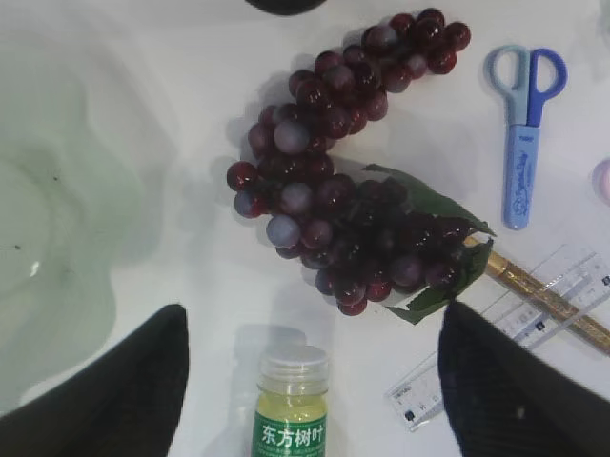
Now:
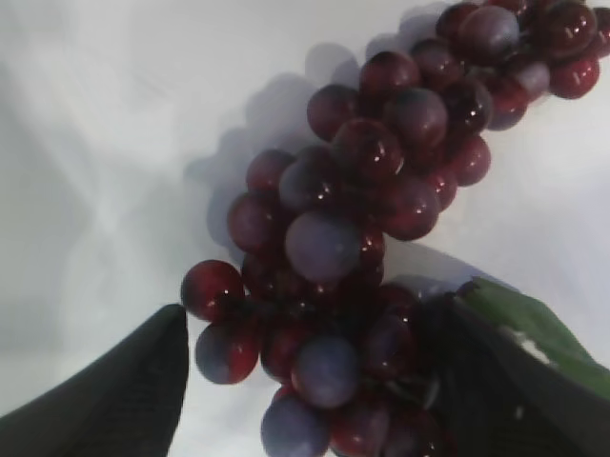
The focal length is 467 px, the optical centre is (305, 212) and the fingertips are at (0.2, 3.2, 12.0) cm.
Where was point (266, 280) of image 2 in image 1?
[268, 166]
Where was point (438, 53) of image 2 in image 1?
[357, 52]
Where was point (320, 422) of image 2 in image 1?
[295, 222]
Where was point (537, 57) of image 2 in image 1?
[416, 51]
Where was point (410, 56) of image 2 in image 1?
[342, 54]
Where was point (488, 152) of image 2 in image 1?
[386, 102]
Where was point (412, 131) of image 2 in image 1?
[335, 86]
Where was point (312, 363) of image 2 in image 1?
[288, 191]
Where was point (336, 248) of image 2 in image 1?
[297, 136]
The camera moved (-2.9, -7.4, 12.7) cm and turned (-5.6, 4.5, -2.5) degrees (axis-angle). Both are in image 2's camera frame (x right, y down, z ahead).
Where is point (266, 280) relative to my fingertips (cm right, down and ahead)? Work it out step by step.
In image 1: (268, 166)
Lens distortion: small
Without the rotation = (268, 166) rotated by (5.6, -4.5, 2.5) degrees = (233, 116)
Parallax in y = 116 - 280 = -164 px
Pixels from centre = 116 - 212 = -96 px
Depth = (focal length * move down - pixels from centre * move ahead) / parallax = (467 * (-7.4) - (-96) * 12.7) / (-164) = (-3455.8 - (-1219.2)) / (-164) = -2236.6 / (-164) = 13.6 cm
Right of the camera = (x - centre x) * depth / focal length = (266 - 305) * 13.6 / 467 = -1.1 cm
Down from the camera = (y - centre y) * depth / focal length = (280 - 212) * 13.6 / 467 = 2.0 cm
From the fingertips = (right, down, depth) - fingertips = (-1.1, 2.0, 13.6) - (0.2, 3.2, 12.0) = (-1.3, -1.2, 1.6) cm
Between the fingers? no
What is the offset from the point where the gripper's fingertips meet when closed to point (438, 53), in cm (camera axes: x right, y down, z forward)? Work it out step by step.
In image 1: (357, 52)
Lens distortion: small
Without the rotation = (357, 52) rotated by (5.6, -4.5, 2.5) degrees = (330, 2)
Parallax in x = 330 - 438 = -108 px
Pixels from centre = 330 - 305 = 25 px
Depth = (focal length * move right - pixels from centre * move ahead) / parallax = (467 * (-2.9) - 25 * 12.7) / (-108) = (-1354.3 - 317.5) / (-108) = -1671.8 / (-108) = 15.5 cm
Right of the camera = (x - centre x) * depth / focal length = (438 - 305) * 15.5 / 467 = 4.4 cm
Down from the camera = (y - centre y) * depth / focal length = (53 - 212) * 15.5 / 467 = -5.3 cm
From the fingertips = (right, down, depth) - fingertips = (4.4, -5.3, 15.5) - (0.2, 3.2, 12.0) = (4.2, -8.5, 3.5) cm
Between the fingers? no
